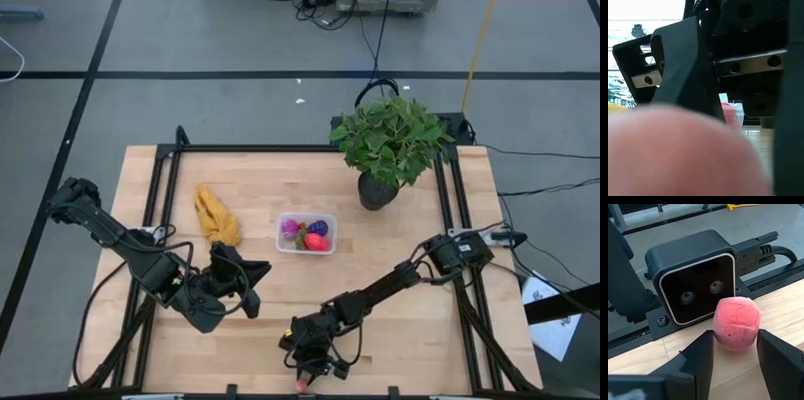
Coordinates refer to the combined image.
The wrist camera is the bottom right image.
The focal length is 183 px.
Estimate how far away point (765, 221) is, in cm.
167.0
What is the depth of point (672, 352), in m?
0.118
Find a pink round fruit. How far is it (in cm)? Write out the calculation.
Location: (736, 323)
Edge pixels: (736, 296), (736, 350)
Apparent span = 350 − 296 = 54 px
Real span ≈ 3.0 cm
Distance from the camera = focal length × real span / apparent span = 183 × 3.0 / 54 = 10.2 cm
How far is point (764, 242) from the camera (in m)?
0.120
